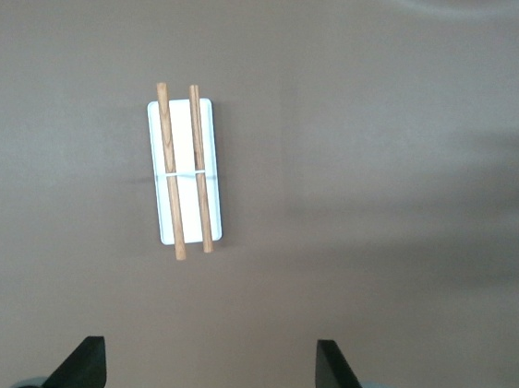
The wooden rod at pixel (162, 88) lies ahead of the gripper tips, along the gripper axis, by 326 mm.
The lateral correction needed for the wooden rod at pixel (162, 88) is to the left.
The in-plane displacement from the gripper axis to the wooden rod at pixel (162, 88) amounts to 85 mm to the left and 216 mm up.
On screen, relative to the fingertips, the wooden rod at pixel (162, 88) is higher.
